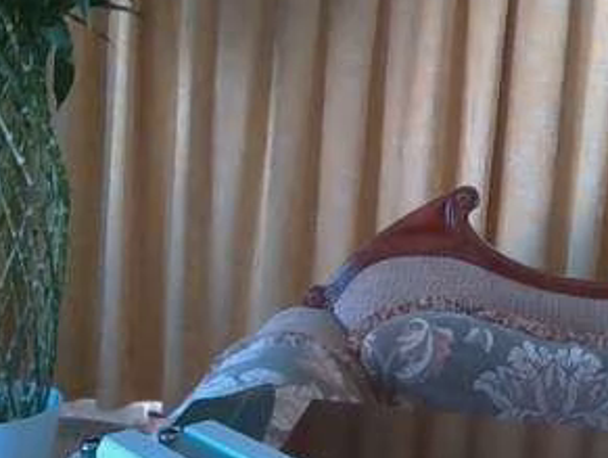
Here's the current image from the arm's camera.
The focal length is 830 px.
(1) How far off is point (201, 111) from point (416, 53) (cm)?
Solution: 65
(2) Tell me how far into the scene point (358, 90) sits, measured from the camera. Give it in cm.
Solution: 239
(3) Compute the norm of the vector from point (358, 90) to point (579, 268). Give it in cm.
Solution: 82
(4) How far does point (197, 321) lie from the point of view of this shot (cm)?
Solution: 256
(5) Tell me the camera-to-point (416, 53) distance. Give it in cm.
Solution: 234
